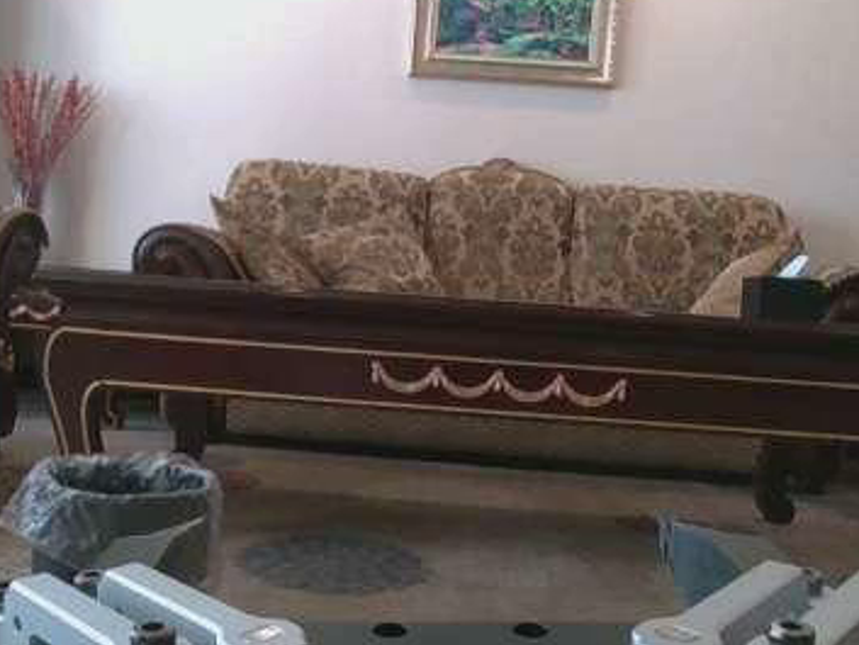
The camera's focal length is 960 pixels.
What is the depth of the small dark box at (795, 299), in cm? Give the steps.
Real size ≈ 15.2 cm
Opposite edges: (743, 297), (826, 301)
Size in the image = √((826 − 743)² + (301 − 297)²) = 83 px
Distance from the camera = focal length × real size ÷ size in the image = 960 × 15.2 ÷ 83 = 175.8 cm
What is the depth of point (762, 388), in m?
1.670
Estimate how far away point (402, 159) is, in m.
3.770
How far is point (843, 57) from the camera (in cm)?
363.4
